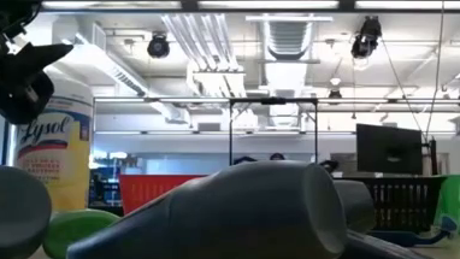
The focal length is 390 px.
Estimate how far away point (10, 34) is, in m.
0.430
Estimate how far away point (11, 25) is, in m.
0.423
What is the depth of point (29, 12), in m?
0.436
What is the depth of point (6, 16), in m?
0.416
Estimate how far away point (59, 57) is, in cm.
37.3
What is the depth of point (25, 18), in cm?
43.2
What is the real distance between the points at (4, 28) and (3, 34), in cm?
1.6
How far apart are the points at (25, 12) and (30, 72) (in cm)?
10.2
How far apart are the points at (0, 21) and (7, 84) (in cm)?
8.4
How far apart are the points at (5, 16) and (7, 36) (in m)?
0.025
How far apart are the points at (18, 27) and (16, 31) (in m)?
0.006
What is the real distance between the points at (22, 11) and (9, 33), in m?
0.028
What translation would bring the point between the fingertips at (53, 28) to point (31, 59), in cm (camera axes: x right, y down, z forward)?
-3.2, 2.4, 2.0
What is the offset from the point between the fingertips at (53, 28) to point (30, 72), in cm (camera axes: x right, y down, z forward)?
-3.3, 3.6, 2.0
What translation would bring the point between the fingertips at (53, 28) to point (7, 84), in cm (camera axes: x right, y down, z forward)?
-5.8, 4.7, 2.4
